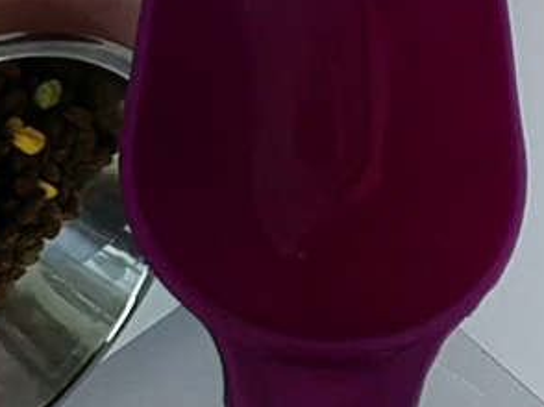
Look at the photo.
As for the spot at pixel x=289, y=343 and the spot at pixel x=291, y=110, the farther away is the spot at pixel x=291, y=110.
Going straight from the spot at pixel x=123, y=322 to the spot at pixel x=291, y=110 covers 101 mm.
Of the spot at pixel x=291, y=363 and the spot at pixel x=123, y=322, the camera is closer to the spot at pixel x=291, y=363.
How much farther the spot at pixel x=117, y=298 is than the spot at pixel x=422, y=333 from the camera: 109 mm.
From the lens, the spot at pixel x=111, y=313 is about 181 mm away.
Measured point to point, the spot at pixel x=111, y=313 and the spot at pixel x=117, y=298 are 5 mm apart.
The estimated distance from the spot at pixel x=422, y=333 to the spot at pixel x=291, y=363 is 16 mm.
